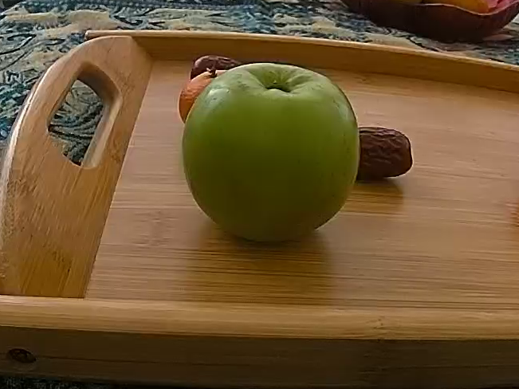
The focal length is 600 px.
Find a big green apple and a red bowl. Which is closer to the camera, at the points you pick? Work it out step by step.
Big green apple: pixel (269, 153), depth: about 17.2 cm
Red bowl: pixel (413, 16), depth: about 47.0 cm
Depths: 17.2 < 47.0
Answer: big green apple
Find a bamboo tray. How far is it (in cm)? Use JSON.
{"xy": [384, 339], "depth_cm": 14.4}
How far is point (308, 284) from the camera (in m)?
0.188
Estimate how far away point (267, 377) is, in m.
0.152
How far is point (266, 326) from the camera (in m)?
0.143
